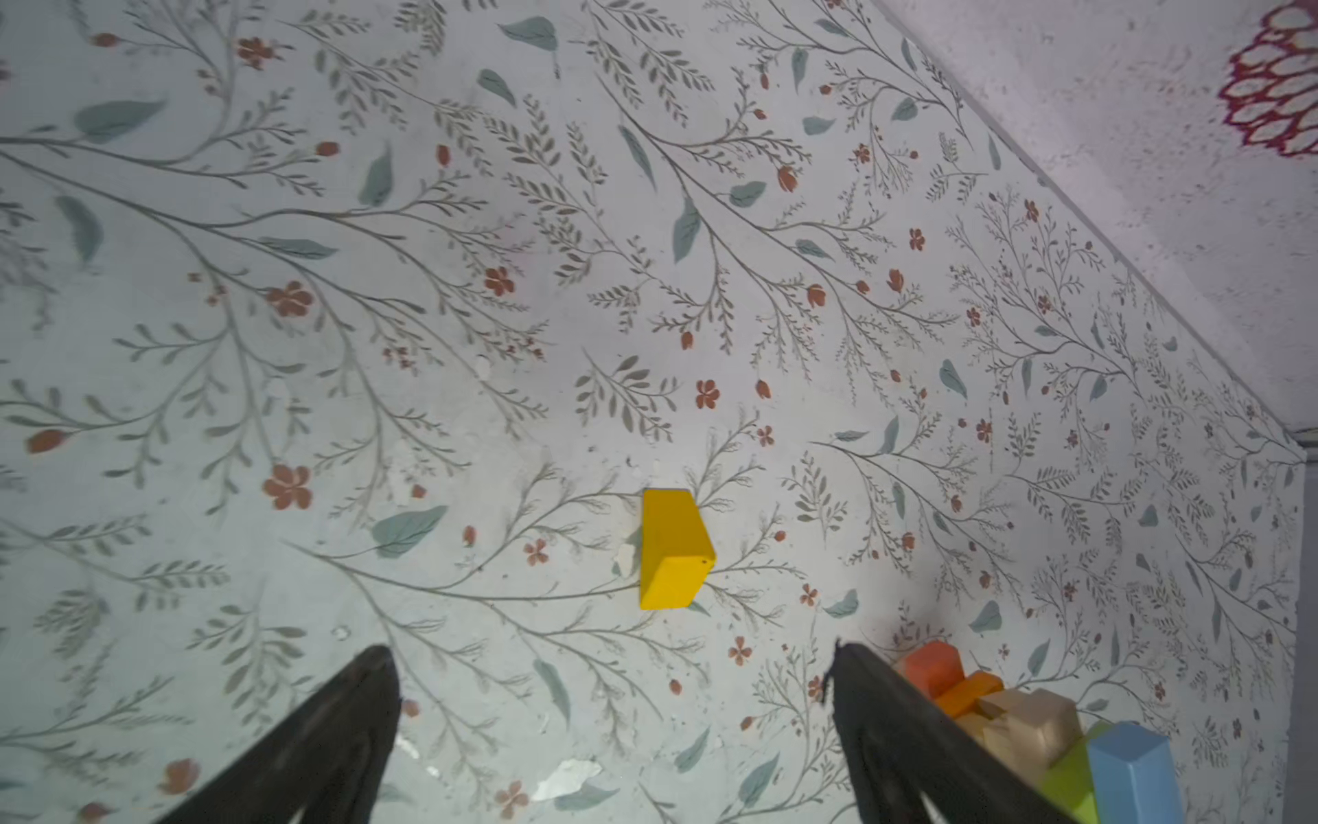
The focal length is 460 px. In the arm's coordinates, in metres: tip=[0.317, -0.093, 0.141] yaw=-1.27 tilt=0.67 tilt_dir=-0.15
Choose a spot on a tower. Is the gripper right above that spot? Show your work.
Tower: pixel (1034, 735)
Going straight down, the gripper lands at: (521, 555)
Gap right in the picture: about 0.221 m
Gap up in the picture: about -0.073 m
Picture right, in the arm's axes = (cos(yaw), sin(yaw)) = (cos(-1.27), sin(-1.27)) = (0.296, -0.955)
Picture up, in the arm's axes = (-sin(yaw), cos(yaw)) = (0.955, 0.296)
Move = gap right * picture right + gap up * picture up = 0.221 * (0.296, -0.955) + (-0.073) * (0.955, 0.296) = (-0.004, -0.233) m
New position = tip + move = (0.317, -0.093) + (-0.004, -0.233) = (0.313, -0.326) m
Length of the move = sqrt((-0.004)^2 + (-0.233)^2) = 0.233 m
Lined up (within 0.02 m)? 0.233 >= 0.02, so no
